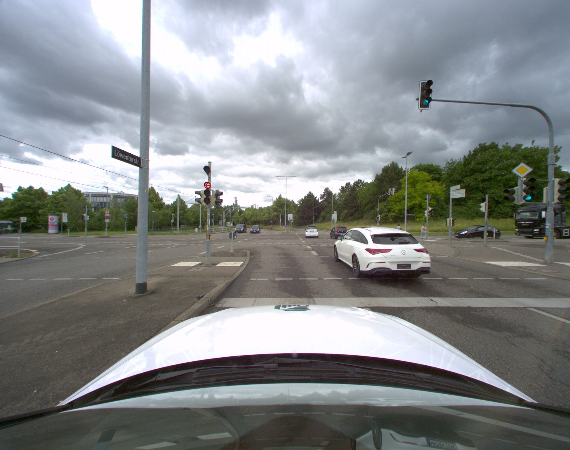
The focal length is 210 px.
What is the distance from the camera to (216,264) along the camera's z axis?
26.7ft

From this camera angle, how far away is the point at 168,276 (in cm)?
623

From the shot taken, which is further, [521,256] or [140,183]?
[521,256]

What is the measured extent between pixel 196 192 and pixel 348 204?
65618 millimetres

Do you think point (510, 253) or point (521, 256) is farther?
point (510, 253)

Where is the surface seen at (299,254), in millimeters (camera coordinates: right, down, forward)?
(554, 1533, 10869)

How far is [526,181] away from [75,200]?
318 ft

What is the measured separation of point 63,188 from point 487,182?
97.1 metres

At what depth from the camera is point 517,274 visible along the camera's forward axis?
630cm

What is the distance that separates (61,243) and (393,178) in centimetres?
5725

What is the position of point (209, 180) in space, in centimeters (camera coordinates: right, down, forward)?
(-302, -162, 814)

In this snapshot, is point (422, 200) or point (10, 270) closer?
point (10, 270)

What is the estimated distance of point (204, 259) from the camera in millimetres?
9026

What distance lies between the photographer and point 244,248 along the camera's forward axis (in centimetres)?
1391

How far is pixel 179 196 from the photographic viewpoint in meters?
70.7

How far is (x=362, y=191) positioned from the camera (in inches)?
2335

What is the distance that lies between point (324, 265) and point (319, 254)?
3.26 meters

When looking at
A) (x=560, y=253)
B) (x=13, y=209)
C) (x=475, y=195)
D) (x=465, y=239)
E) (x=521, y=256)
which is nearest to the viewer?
(x=521, y=256)

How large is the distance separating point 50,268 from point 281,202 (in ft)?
181

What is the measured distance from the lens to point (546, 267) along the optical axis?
708 cm

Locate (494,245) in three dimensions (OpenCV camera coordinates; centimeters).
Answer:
(1354, 144, 1408)

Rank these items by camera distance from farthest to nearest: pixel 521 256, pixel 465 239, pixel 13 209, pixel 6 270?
pixel 13 209, pixel 465 239, pixel 521 256, pixel 6 270

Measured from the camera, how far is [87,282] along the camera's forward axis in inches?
228
